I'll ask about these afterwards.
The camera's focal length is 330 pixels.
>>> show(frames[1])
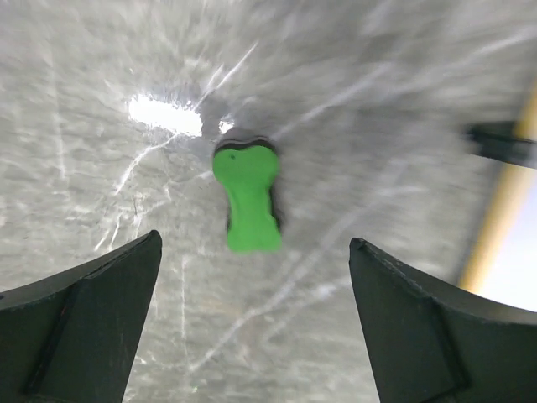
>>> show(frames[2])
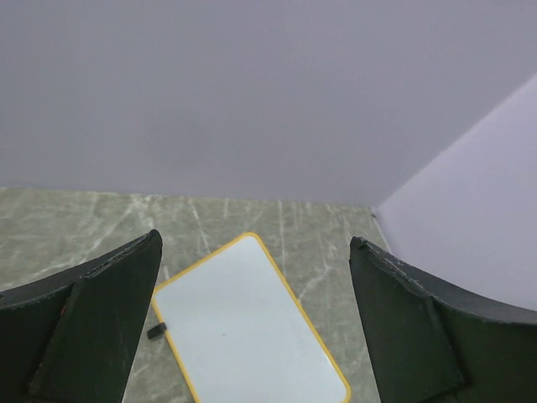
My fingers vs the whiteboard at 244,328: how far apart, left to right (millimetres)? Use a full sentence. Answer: The lateral offset of the whiteboard at 244,328 from the gripper fingertips is 31 mm left.
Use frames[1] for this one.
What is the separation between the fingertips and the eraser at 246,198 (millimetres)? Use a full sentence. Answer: The Euclidean distance from the gripper fingertips to the eraser at 246,198 is 51 mm.
